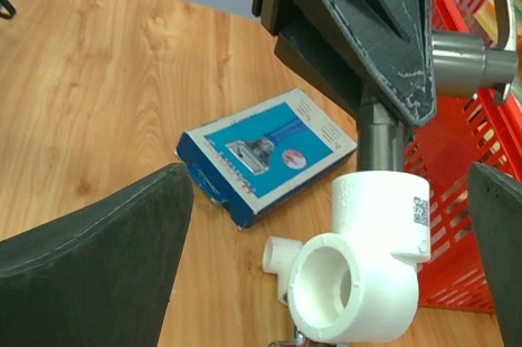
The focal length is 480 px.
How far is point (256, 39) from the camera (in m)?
0.713
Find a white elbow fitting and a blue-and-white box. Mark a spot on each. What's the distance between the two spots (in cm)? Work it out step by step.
White elbow fitting: at (353, 273), depth ≈ 15.6 cm
Blue-and-white box: at (261, 152), depth ≈ 52.1 cm
Difference across the image ≈ 8.7 cm
Depth difference = 52.1 − 15.6 = 36.5 cm
Distance = √(difference across the image² + depth difference²) = √(8.7² + 36.5²) = 37.5 cm
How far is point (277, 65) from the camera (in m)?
0.695
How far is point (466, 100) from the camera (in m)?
0.464
